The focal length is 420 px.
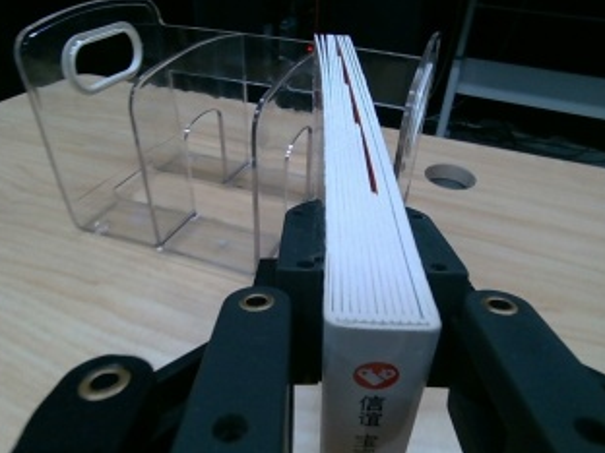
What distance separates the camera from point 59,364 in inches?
9.50

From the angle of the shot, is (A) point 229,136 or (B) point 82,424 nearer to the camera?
(B) point 82,424

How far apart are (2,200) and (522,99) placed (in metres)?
1.695

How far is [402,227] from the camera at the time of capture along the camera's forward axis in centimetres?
8.6

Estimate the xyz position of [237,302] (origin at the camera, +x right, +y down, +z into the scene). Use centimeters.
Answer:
(-1.1, 1.3, 7.2)

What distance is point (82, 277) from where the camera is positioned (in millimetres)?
296

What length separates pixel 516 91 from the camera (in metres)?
1.577

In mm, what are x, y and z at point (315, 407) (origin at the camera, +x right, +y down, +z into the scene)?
(7, 95, 221)

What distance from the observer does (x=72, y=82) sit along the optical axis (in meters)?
0.295

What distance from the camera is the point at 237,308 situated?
71mm

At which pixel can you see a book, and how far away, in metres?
[365,206], 0.093 metres

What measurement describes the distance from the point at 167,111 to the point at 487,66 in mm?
1608

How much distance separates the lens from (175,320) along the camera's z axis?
267 millimetres

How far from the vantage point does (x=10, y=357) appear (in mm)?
245

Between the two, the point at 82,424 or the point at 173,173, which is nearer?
the point at 82,424

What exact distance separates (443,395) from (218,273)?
165 mm

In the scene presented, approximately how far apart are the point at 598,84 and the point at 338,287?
72.13 inches
